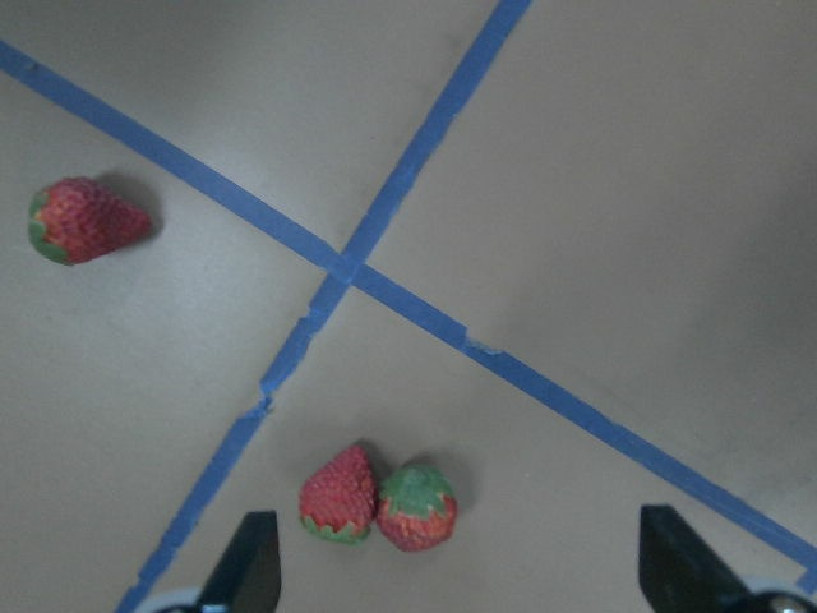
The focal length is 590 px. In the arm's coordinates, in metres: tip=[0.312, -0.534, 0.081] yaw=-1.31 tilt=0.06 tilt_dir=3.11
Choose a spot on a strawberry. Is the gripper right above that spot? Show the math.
Strawberry: at (81, 220)
Where the gripper would land: (445, 416)
Error right in the picture ≈ -0.126 m
Error up in the picture ≈ 0.084 m
Picture right, in the arm's axes = (cos(yaw), sin(yaw)) = (cos(-1.31), sin(-1.31)) = (0.258, -0.966)
Picture up, in the arm's axes = (-sin(yaw), cos(yaw)) = (0.966, 0.258)
Move = error right × picture right + error up × picture up = -0.126 × (0.258, -0.966) + 0.084 × (0.966, 0.258) = (0.049, 0.143) m
Goal = tip + move = (0.312, -0.534) + (0.049, 0.143) = (0.361, -0.391) m
Distance to move = √(0.049² + 0.143²) = 0.151 m
Lined up (within 0.02 m)? 0.151 ≥ 0.02, so no
